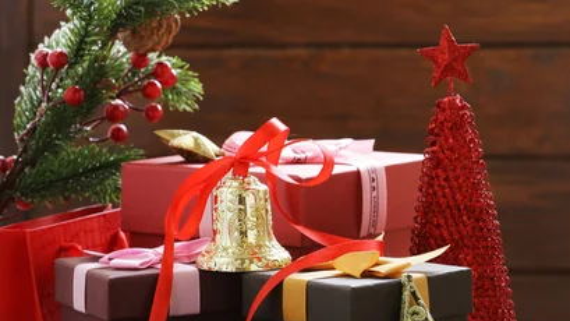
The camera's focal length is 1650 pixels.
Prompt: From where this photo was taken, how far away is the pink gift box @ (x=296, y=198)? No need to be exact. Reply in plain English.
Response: Relative to the camera, the pink gift box @ (x=296, y=198) sits at a depth of 95 centimeters.

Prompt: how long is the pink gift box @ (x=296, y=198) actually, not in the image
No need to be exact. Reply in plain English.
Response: In real life, the pink gift box @ (x=296, y=198) is about 18 centimeters long.

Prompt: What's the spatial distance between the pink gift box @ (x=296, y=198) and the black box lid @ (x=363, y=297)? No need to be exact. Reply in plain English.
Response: Between the pink gift box @ (x=296, y=198) and the black box lid @ (x=363, y=297), the distance is 10 centimeters.

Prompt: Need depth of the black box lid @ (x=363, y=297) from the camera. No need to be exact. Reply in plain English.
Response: The z-distance from the camera to the black box lid @ (x=363, y=297) is 87 centimeters.

